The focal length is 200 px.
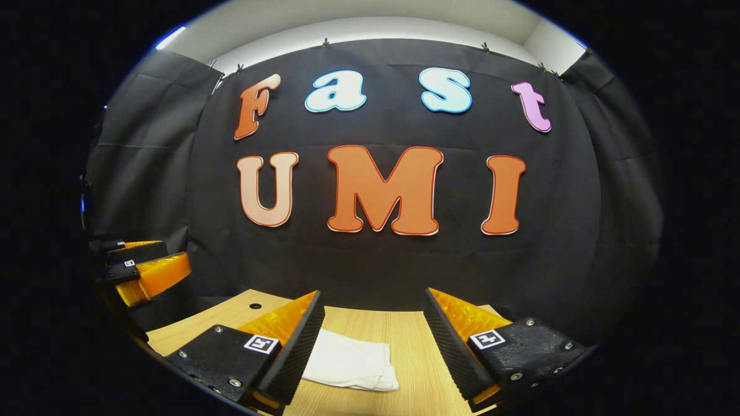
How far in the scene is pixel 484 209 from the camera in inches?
20.78

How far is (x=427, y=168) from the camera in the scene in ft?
1.751

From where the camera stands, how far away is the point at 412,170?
0.541m

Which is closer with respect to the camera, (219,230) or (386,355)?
(386,355)

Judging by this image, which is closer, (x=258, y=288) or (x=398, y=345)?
(x=398, y=345)

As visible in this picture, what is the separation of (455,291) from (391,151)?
1.841 ft

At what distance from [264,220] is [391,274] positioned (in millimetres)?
487

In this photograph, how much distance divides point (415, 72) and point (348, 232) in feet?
2.099

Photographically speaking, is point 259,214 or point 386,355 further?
point 259,214

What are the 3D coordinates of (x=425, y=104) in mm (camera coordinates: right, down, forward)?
(168, -352, 506)

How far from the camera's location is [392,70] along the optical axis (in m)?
0.502

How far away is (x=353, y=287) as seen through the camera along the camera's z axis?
63.3cm

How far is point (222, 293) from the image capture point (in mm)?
589

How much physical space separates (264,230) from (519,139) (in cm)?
95.8

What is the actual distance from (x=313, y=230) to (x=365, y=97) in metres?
0.509

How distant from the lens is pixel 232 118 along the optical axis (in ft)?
2.019

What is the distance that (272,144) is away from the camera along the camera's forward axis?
59.2 cm

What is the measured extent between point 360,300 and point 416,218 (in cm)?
39.0

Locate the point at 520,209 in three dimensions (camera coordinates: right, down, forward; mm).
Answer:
(486, 5, 508)

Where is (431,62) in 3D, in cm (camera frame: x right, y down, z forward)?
(21.2, -56.6, 47.8)

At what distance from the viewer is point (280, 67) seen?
54.0 centimetres
